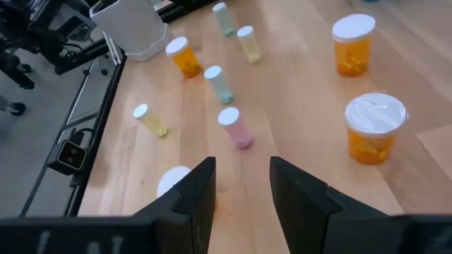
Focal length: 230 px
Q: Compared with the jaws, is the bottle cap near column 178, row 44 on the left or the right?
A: left
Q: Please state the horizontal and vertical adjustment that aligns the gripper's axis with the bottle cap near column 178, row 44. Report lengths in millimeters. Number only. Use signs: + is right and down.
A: -97, -50
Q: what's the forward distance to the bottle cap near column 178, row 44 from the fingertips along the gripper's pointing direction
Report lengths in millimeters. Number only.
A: 344
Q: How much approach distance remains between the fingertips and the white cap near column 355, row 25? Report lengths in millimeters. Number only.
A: 199
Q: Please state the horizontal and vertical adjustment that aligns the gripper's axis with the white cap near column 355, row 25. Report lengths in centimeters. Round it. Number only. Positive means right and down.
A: 14, -7
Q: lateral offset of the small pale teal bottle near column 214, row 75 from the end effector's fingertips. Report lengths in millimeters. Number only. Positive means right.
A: -28
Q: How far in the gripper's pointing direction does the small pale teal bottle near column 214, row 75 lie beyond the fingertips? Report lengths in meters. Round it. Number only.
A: 0.24
